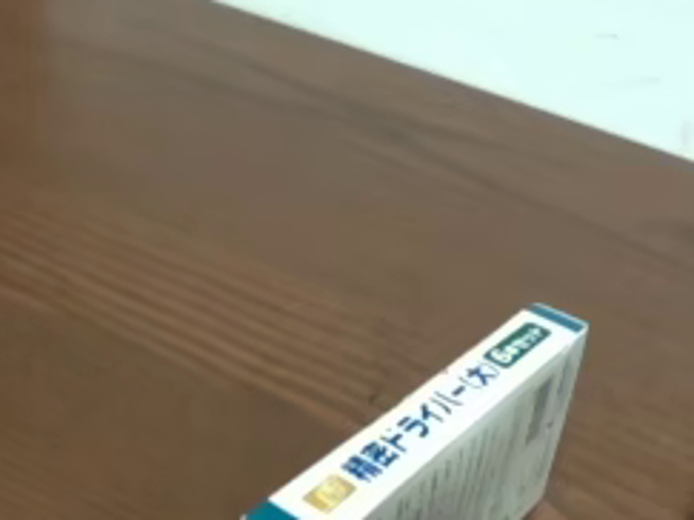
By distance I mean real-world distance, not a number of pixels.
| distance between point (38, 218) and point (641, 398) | 28.0 centimeters |
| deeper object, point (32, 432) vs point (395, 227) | point (395, 227) |
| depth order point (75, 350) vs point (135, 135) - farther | point (135, 135) |
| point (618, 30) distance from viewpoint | 58.1 centimeters |
